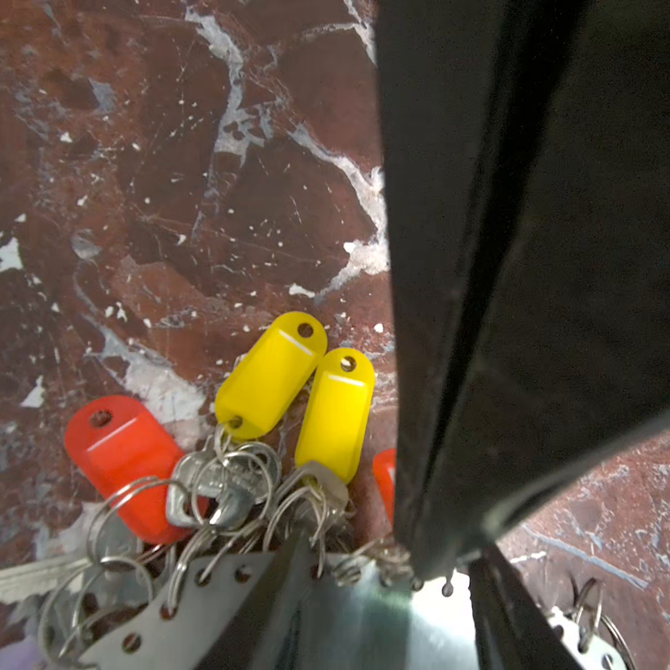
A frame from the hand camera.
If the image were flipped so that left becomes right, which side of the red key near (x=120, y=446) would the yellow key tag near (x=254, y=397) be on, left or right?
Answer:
left
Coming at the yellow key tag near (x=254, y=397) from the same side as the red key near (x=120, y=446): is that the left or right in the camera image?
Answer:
left
